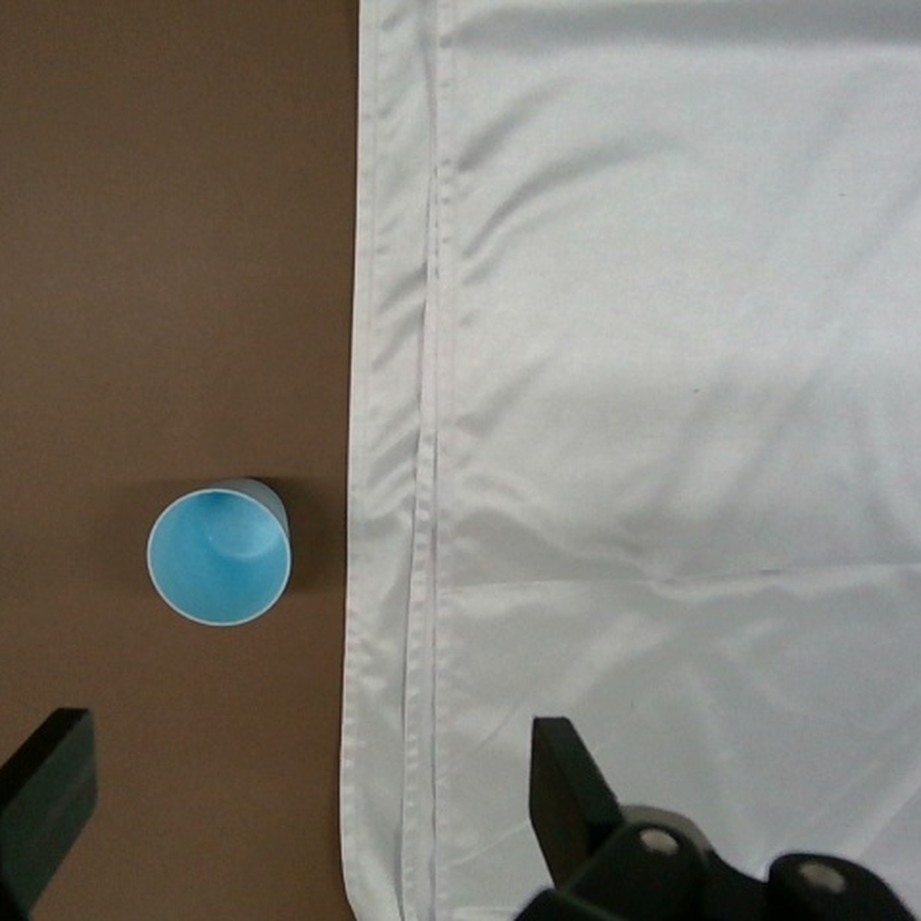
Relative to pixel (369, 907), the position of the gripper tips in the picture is higher.
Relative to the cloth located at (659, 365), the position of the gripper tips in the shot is lower.
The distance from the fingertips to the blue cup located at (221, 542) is 32.5 centimeters.
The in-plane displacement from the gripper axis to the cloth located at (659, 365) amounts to 19.5 centimeters to the right and 10.0 centimeters up.
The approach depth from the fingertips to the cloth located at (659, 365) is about 30.6 centimeters.
